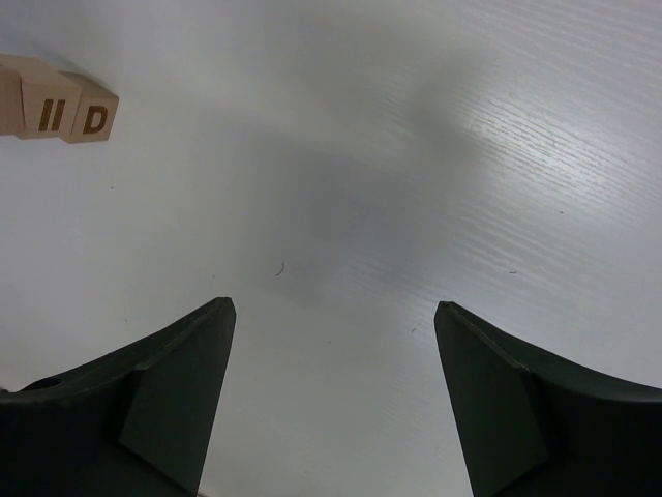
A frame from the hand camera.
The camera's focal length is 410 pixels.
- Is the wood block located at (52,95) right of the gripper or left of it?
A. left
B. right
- A
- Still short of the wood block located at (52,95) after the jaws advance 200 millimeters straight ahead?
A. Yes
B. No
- B
